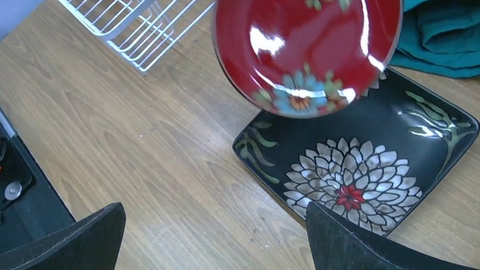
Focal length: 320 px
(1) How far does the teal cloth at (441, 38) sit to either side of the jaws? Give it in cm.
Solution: right by 26 centimeters
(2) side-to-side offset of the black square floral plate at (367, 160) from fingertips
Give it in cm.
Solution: right by 16 centimeters
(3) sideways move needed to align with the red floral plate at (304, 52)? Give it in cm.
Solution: right by 8 centimeters
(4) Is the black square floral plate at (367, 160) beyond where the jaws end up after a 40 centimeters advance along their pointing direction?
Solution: no
